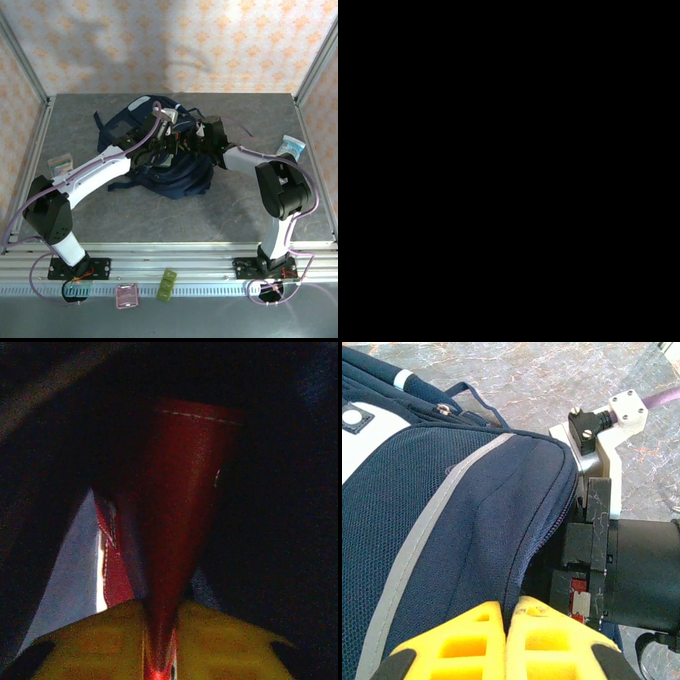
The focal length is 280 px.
Operator: how do i move the hand so it points straight at the red case at 180,482, left/right and up/down
Robot: Right: 0.5 cm and up: 4.4 cm.
Operator: Given the gripper's current pointing direction, how far ahead of the fingertips is the red case at 180,482?
Robot: 0.7 cm.
